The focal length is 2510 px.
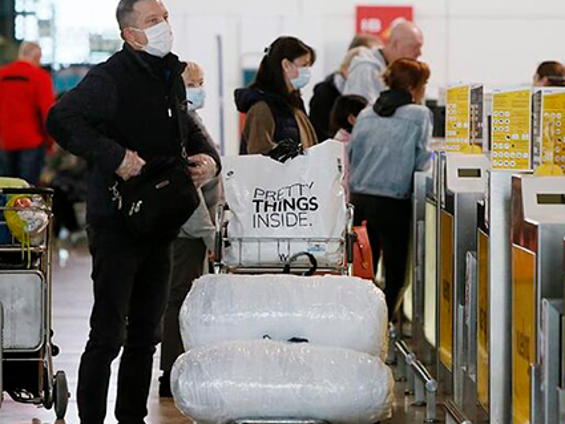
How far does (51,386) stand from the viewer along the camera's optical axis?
1085 cm

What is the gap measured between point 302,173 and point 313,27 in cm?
1273

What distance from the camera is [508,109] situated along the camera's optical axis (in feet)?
28.6

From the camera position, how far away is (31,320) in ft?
35.4

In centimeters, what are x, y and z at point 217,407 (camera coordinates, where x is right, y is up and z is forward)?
(-20, -59, 752)

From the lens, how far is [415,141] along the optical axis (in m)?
13.1

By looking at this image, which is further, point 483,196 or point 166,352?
point 166,352

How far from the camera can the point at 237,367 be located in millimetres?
7530

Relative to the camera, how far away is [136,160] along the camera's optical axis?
8.61 meters

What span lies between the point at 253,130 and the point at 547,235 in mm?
4966

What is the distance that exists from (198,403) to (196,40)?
15.1 meters

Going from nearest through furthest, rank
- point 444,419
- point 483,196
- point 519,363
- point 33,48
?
point 519,363
point 483,196
point 444,419
point 33,48

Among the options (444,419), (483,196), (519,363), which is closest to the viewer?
(519,363)

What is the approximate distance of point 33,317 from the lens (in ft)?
35.4

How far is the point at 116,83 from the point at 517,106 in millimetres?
1399

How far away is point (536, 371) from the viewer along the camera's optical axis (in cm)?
704

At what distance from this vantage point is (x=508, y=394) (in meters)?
7.96

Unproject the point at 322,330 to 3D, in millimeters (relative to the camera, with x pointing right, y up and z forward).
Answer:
(127, -377, 7995)

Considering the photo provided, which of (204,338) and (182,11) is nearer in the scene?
(204,338)

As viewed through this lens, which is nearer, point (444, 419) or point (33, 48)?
point (444, 419)

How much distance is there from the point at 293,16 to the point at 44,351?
477 inches

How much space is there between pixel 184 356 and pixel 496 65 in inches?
613

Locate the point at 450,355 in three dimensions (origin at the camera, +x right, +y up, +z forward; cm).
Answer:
(66, -57, 995)
